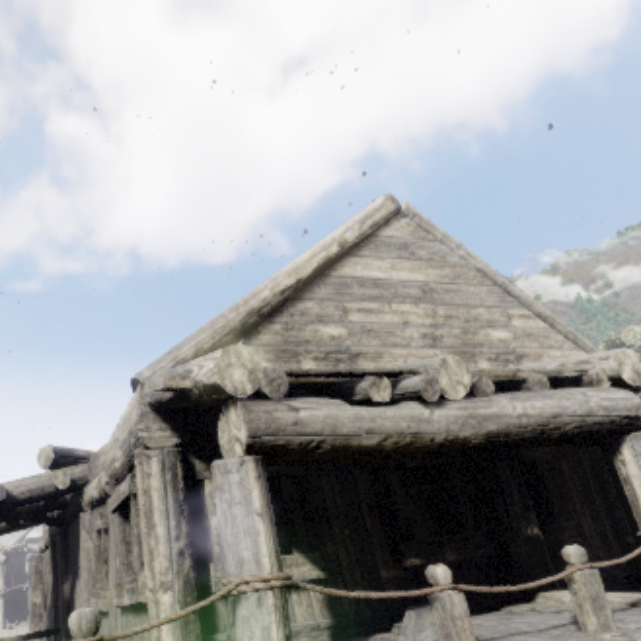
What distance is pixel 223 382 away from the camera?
4.88 metres

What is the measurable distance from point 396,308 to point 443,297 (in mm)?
922

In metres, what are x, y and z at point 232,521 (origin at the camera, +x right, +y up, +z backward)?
(-0.65, -1.50, -4.43)

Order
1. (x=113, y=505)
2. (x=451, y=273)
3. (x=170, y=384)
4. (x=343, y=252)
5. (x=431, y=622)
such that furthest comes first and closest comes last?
(x=451, y=273) > (x=343, y=252) > (x=113, y=505) > (x=431, y=622) > (x=170, y=384)

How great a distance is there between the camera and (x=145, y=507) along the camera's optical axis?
239 inches

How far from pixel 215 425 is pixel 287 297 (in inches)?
93.4

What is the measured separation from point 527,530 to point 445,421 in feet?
10.7

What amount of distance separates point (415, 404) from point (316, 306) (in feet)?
11.0

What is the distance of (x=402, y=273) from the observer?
9.91 m

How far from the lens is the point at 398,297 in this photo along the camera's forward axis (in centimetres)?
970

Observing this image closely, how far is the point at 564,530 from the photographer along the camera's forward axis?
29.3ft

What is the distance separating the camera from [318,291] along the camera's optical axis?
9.05 m

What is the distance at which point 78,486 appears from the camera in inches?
404

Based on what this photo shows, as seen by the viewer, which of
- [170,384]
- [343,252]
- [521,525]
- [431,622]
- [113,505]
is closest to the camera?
[170,384]

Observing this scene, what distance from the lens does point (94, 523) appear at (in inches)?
369

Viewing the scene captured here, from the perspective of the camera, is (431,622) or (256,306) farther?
(256,306)

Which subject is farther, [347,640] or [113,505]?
[113,505]

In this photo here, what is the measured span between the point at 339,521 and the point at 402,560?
0.86m

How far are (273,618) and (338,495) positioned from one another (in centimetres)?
344

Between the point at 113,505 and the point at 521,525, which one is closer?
the point at 113,505

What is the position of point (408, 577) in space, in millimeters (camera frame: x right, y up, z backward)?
(1050, -3095, -7300)

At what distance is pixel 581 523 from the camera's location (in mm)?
9339

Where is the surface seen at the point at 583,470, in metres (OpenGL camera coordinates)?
(3.90, -2.33, -9.84)
